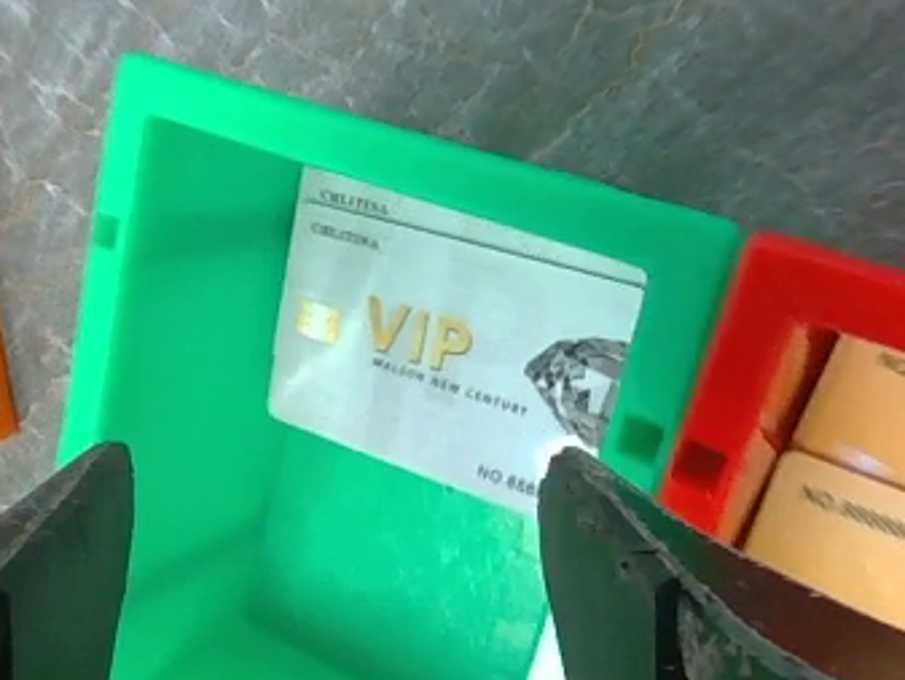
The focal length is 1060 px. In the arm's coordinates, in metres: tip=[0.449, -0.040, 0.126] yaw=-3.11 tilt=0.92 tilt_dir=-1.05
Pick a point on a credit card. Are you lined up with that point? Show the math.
Credit card: at (449, 342)
Where the gripper would land if it went straight down: (547, 393)
Error right in the image ~ -0.023 m
Error up in the image ~ 0.010 m
Image right, in the arm's axes = (cos(yaw), sin(yaw)) = (cos(-3.11), sin(-3.11)) = (-1.000, -0.032)
Image up, in the arm's axes = (-sin(yaw), cos(yaw)) = (0.032, -1.000)
Move = error right * image right + error up * image up = -0.023 * (-1.000, -0.032) + 0.010 * (0.032, -1.000) = (0.023, -0.009) m
Target = tip + move = (0.449, -0.040) + (0.023, -0.009) = (0.472, -0.049) m
Distance to move = sqrt(0.023**2 + (-0.009)**2) = 0.025 m
Lined up (within 0.02 m)? 0.025 >= 0.02, so no
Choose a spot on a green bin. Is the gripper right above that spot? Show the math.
Green bin: at (337, 638)
Where the gripper would land if it went straight down: (547, 393)
Error right in the image ~ -0.069 m
Error up in the image ~ -0.076 m
Image right, in the arm's axes = (cos(yaw), sin(yaw)) = (cos(-3.11), sin(-3.11)) = (-1.000, -0.032)
Image up, in the arm's axes = (-sin(yaw), cos(yaw)) = (0.032, -1.000)
Move = error right * image right + error up * image up = -0.069 * (-1.000, -0.032) + (-0.076) * (0.032, -1.000) = (0.067, 0.078) m
Target = tip + move = (0.449, -0.040) + (0.067, 0.078) = (0.516, 0.038) m
Distance to move = sqrt(0.067**2 + 0.078**2) = 0.103 m
Lined up (within 0.02 m)? 0.103 >= 0.02, so no
